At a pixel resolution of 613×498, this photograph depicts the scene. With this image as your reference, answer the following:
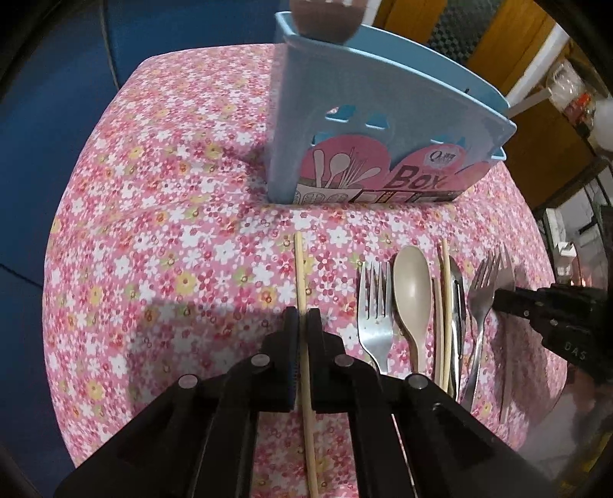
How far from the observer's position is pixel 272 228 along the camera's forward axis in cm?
14.2

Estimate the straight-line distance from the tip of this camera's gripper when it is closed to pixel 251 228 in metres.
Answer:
0.06

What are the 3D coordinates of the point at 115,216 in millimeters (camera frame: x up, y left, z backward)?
(28, 133, -123)

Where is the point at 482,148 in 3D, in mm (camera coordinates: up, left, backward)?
(71, -116, -111)

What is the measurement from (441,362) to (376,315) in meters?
0.06

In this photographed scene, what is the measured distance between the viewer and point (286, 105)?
88mm

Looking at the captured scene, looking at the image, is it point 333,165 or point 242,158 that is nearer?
point 333,165

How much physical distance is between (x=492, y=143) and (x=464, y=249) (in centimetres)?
9.4

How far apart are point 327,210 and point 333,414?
0.414 ft

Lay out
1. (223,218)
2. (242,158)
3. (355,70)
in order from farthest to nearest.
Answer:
1. (242,158)
2. (223,218)
3. (355,70)

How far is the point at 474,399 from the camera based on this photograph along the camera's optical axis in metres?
0.12

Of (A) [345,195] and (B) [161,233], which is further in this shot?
(A) [345,195]

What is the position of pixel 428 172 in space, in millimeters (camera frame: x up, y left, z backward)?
(55, -81, -135)

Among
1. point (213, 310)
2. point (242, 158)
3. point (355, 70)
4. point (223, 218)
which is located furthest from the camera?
point (242, 158)

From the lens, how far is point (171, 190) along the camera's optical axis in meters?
0.14

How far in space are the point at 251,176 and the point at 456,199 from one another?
7.78 inches

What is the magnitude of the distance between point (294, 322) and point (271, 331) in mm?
20

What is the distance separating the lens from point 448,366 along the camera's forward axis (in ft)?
0.40

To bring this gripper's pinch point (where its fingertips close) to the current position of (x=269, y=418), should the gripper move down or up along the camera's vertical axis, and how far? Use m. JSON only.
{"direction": "down", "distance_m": 0.050}

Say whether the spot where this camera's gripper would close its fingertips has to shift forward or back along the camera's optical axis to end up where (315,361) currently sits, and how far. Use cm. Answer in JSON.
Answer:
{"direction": "back", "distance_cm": 4.9}

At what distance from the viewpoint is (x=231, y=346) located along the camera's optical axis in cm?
11.2

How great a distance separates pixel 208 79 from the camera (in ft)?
0.65

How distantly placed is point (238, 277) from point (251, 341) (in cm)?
3.6

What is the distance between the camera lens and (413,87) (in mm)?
71

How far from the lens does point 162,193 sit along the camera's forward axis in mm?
138

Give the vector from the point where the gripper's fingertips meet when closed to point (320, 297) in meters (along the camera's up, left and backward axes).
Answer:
(0.012, -0.008, -0.001)
